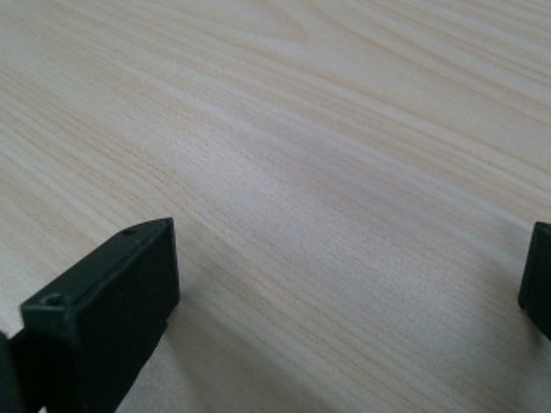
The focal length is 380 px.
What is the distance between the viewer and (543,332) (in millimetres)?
83

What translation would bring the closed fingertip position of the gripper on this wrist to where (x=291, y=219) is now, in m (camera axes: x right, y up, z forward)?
(-0.015, 0.003, 0.000)

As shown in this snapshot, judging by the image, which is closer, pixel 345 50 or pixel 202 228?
pixel 202 228

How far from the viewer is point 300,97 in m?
0.133

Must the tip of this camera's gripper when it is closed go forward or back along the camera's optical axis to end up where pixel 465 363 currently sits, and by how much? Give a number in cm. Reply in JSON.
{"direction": "back", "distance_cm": 2.2}

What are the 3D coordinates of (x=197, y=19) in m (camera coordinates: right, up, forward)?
(-0.032, 0.076, 0.156)

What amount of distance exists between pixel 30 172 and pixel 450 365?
0.137 metres

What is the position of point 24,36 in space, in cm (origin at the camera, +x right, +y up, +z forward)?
(-9.9, 6.8, 15.8)

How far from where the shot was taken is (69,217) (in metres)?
0.118

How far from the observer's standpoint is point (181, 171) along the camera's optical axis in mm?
122

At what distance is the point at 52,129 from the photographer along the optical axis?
13.5cm

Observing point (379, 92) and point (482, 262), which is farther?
point (379, 92)

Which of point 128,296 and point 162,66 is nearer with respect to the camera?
point 128,296

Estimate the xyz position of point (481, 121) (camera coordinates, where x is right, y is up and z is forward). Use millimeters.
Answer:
(71, 29, 122)

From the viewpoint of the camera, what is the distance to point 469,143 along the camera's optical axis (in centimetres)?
11.8

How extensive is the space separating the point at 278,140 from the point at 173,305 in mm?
61

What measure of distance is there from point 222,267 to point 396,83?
0.089 metres

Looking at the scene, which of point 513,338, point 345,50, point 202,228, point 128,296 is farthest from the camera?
point 345,50

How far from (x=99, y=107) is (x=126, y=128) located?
1.5cm

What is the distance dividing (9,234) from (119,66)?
7.1 cm

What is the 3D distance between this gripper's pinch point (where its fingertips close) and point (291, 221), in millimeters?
15

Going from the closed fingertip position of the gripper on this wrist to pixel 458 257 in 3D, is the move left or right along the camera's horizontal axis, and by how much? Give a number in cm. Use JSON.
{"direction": "right", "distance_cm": 3.2}

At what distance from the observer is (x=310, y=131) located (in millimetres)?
125

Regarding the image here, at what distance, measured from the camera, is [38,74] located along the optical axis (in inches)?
5.82

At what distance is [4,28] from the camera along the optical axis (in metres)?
0.161

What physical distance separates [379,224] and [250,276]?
0.132 feet

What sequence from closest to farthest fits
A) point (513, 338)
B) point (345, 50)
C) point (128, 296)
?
point (128, 296), point (513, 338), point (345, 50)
